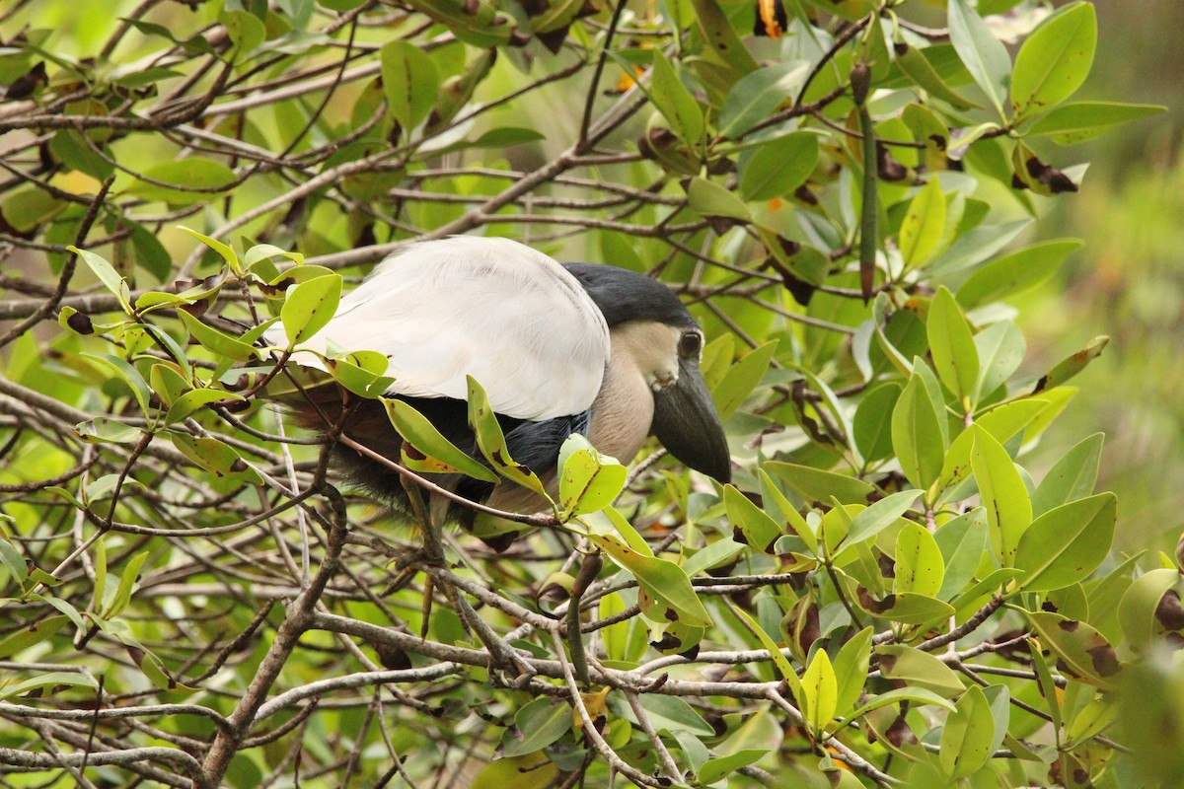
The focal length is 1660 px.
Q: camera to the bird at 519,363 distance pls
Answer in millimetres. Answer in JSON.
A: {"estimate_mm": 1093}
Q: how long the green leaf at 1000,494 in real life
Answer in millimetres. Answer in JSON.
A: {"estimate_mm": 75}
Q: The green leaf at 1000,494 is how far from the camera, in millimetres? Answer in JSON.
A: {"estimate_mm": 897}
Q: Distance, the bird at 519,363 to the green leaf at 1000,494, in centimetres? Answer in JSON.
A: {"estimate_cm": 34.1}
